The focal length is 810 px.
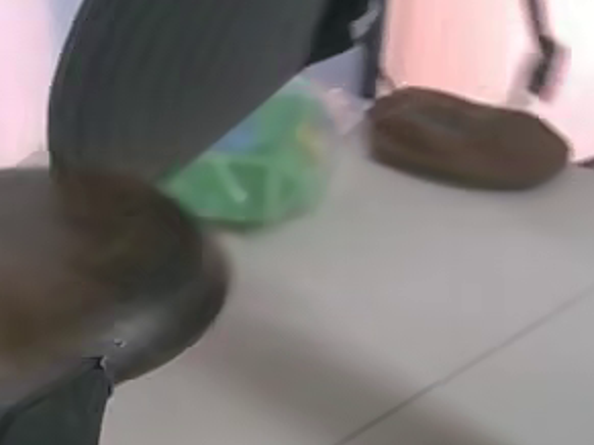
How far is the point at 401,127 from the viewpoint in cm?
67.9

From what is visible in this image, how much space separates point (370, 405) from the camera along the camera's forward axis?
39.0cm

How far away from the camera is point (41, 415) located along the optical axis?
0.257 ft

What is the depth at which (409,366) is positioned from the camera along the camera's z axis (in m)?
0.422

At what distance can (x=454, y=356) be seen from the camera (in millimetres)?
432

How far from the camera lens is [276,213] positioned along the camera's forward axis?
1.782 feet

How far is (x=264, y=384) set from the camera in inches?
15.73

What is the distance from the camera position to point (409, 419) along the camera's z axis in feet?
1.254

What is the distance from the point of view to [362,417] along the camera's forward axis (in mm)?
382
